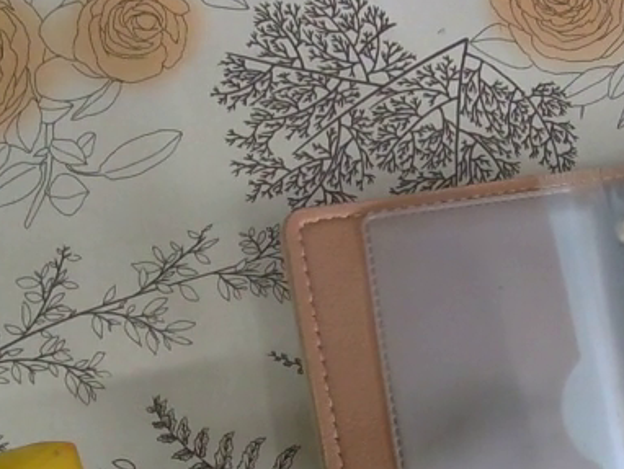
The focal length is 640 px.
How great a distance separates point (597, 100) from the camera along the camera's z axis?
15.0cm

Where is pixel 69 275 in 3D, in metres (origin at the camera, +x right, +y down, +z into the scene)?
(-0.055, 0.009, 0.148)

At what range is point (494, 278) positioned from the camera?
0.439 feet

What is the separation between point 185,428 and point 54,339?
36 mm

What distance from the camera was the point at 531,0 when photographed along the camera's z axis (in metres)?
0.153

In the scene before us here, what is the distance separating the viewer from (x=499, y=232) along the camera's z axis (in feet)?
0.444

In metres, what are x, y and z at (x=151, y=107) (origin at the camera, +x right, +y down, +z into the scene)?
(-0.038, -0.030, 0.151)

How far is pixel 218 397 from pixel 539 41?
11.4cm

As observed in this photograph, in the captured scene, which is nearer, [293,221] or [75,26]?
[293,221]

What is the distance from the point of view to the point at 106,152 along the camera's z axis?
15.0 cm

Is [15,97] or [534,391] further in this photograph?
[15,97]

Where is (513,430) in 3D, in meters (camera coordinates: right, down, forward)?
(0.042, 0.041, 0.129)

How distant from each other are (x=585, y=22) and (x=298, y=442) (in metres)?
0.121

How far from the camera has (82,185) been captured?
0.491 ft

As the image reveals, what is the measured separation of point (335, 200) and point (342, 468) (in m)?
0.059

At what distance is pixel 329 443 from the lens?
12.3 cm

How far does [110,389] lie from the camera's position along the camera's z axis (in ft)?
0.476

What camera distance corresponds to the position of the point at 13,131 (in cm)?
15.1

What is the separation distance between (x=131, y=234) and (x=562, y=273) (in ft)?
0.320

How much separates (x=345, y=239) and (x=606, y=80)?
0.078m

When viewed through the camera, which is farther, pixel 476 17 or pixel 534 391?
pixel 476 17
